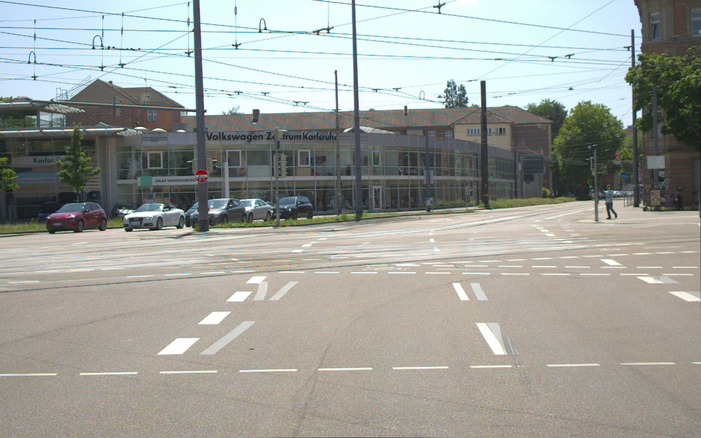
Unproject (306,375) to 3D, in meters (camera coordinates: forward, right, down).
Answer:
(10.98, -0.37, 1.41)

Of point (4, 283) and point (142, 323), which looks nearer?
point (142, 323)

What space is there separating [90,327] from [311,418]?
6.84 m

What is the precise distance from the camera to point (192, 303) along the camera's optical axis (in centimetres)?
1799

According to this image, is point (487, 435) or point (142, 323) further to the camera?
point (142, 323)

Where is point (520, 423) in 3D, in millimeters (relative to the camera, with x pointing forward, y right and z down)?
(8602, 1182, 1427)

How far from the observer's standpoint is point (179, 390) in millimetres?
10233

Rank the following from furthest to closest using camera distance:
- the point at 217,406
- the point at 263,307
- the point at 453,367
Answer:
the point at 263,307
the point at 453,367
the point at 217,406

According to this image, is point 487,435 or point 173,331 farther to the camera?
point 173,331

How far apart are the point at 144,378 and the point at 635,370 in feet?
14.4

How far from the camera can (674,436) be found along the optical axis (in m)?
8.15

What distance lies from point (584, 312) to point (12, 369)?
8100 mm

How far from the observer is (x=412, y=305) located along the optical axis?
1755cm

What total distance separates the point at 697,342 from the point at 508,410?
508 cm

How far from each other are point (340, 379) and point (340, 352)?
1791mm

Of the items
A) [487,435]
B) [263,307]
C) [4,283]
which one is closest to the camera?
[487,435]

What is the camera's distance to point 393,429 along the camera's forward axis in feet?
27.8

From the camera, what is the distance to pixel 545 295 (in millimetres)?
19027

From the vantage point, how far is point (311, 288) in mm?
20146

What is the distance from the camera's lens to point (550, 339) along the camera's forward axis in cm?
1380

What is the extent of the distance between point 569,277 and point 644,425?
1415cm

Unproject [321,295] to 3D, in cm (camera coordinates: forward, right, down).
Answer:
(1918, -41, 124)

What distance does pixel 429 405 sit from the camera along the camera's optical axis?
942 centimetres
